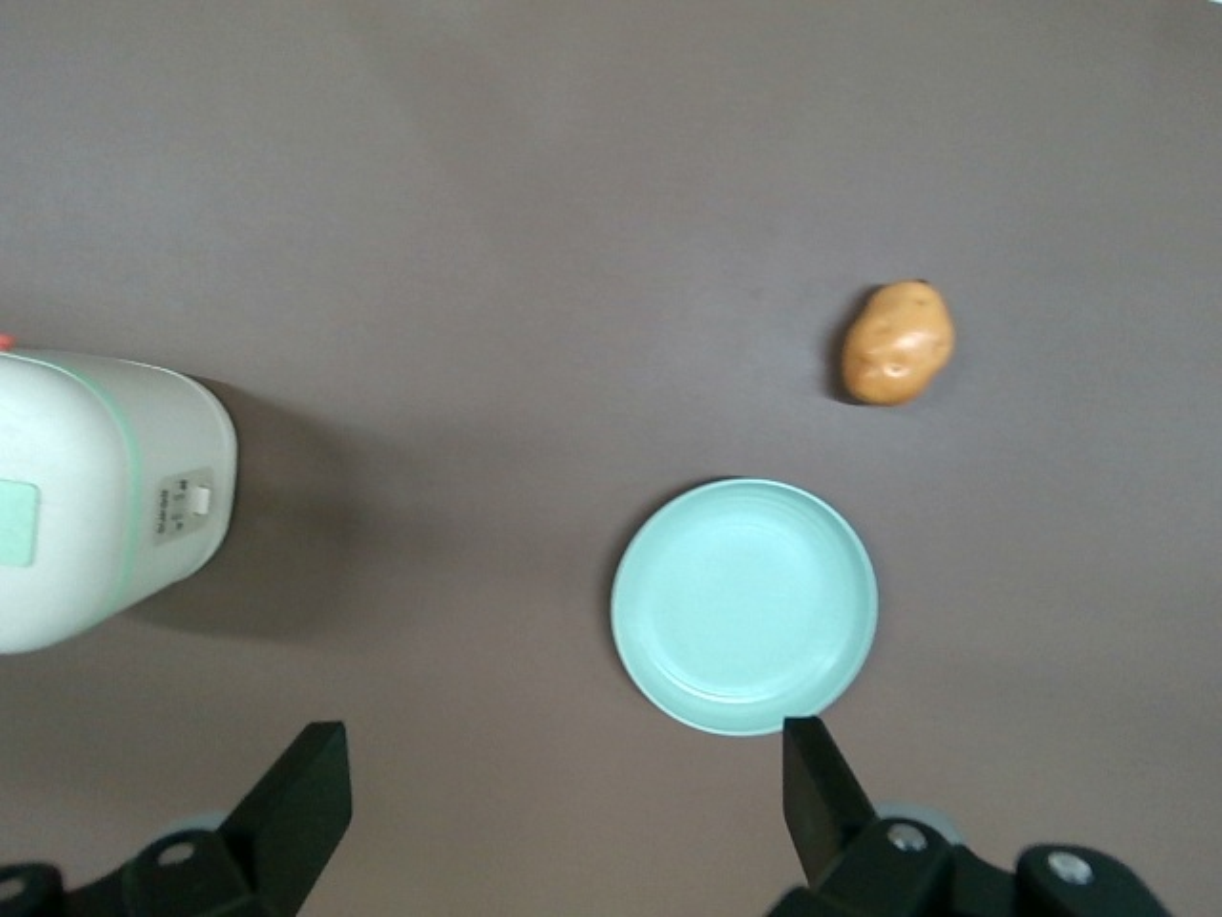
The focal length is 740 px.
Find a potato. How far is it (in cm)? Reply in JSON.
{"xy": [902, 339], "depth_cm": 50.2}
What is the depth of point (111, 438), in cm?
39.0
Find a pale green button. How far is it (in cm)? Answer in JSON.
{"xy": [20, 497], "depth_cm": 36.9}
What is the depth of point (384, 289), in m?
0.541
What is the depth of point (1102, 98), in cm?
53.7
